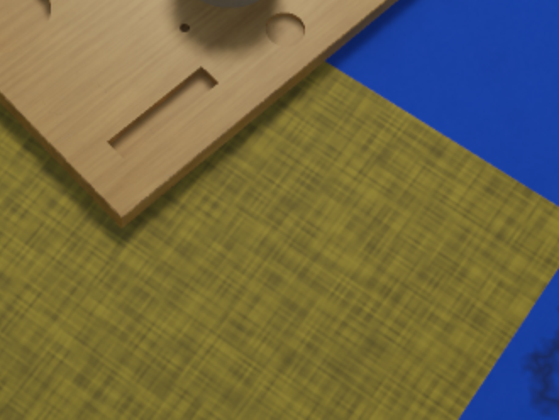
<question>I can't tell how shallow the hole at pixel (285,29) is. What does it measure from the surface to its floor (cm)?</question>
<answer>0.3 cm</answer>
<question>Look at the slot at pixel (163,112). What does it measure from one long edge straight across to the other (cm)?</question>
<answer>1.2 cm</answer>
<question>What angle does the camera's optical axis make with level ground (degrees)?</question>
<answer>66 deg</answer>
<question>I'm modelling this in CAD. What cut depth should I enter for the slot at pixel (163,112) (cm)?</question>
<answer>0.5 cm</answer>
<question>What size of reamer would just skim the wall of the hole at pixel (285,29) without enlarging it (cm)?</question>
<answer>1.8 cm</answer>
